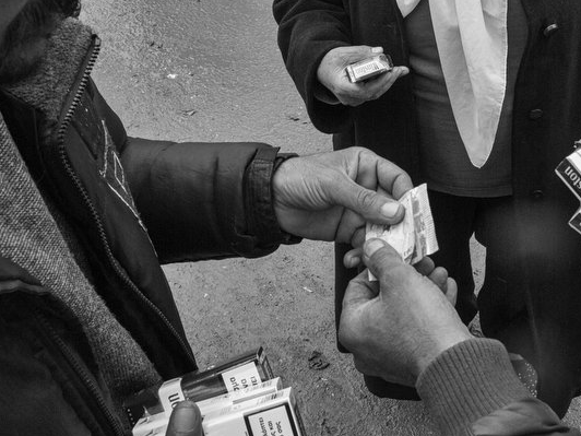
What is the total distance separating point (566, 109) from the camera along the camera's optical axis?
7.72ft

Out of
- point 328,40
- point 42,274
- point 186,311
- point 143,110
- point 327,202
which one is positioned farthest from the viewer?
point 143,110

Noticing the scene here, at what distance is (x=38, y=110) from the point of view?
5.08 ft

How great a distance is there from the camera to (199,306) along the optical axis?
145 inches

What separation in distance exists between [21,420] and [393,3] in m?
1.54

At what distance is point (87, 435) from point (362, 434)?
187 centimetres

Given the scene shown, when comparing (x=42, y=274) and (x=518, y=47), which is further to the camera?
(x=518, y=47)

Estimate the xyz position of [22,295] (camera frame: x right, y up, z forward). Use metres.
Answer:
(-0.38, -0.10, 1.31)

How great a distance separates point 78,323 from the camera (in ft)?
4.58

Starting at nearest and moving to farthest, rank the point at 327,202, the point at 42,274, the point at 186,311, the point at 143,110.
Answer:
the point at 42,274 → the point at 327,202 → the point at 186,311 → the point at 143,110

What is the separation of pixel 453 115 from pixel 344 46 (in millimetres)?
378

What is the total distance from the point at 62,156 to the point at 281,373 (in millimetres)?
1960

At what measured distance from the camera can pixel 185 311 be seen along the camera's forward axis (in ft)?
12.0

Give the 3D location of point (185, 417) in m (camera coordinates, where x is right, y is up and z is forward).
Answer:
(-0.16, -0.32, 1.48)

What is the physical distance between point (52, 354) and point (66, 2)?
553 mm

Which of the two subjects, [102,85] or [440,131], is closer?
[440,131]

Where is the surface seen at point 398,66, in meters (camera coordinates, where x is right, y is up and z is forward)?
(0.31, 0.43, 2.44)

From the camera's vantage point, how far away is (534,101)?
2.35 meters

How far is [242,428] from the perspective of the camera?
1.60 metres

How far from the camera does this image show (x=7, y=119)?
62.4 inches

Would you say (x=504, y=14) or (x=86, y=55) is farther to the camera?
(x=504, y=14)

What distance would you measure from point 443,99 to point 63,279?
1.37 m

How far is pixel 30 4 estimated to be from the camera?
1.34 meters
